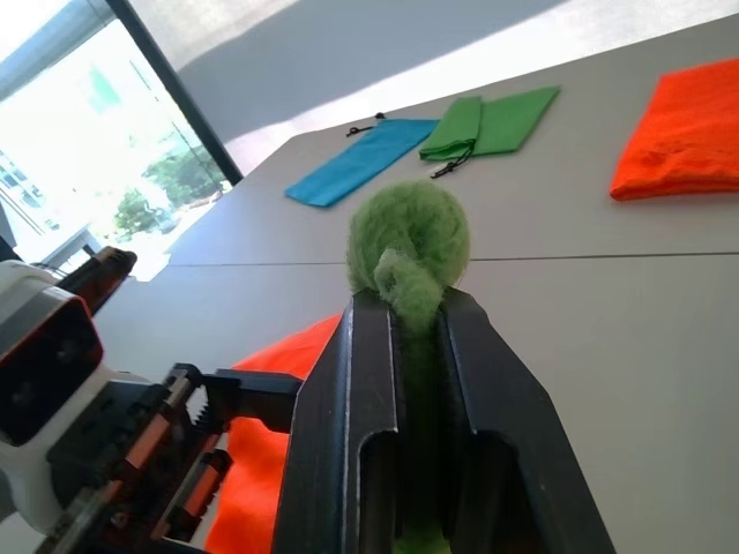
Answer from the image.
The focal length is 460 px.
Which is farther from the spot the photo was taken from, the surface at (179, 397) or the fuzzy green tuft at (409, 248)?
the surface at (179, 397)
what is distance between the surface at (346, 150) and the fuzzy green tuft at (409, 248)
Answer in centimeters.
roughly 63.2 centimeters
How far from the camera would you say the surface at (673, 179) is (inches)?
roughly 11.7 inches
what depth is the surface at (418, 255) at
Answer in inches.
roughly 3.4 inches
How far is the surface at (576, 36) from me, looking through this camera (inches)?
roughly 28.2 inches
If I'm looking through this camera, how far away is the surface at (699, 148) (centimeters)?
roughly 30.3 centimeters
